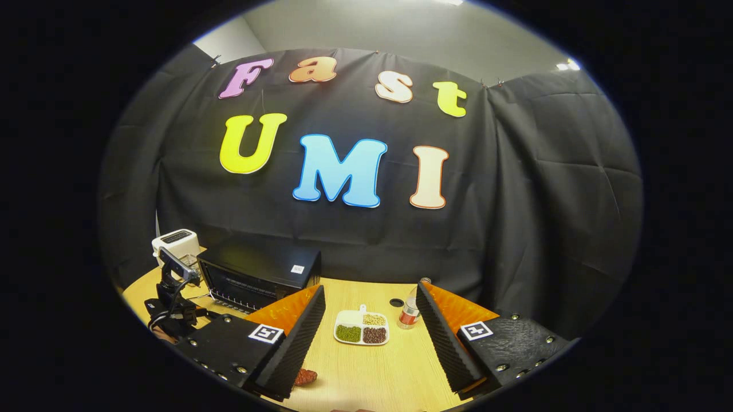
1. Estimate how far the surface at (278, 227) lies from the surface at (492, 282) in the physical scene. In cm, please.
Roughly 94.5 cm
2. Tell me how far into the scene the surface at (278, 227) sits, measured from the camera. In cm, please.
Roughly 63.8 cm
3. Please verify whether the lens is less than 100 cm from the surface at (318, 231). Yes or no?
Yes
4. Looking at this photo, what's the depth of the surface at (229, 189) (cm)?
Roughly 59.1 cm
5. Along the viewing direction, how far away is the surface at (357, 346) (cm)?
Roughly 34.9 cm
6. distance from camera to the surface at (265, 302) (cm)?
Roughly 40.5 cm
7. Give me the range from the camera to the surface at (492, 282). In cm, please.
Roughly 61.8 cm
8. What's the z-distance of the surface at (350, 145) from the camera (cm)?
Roughly 64.2 cm
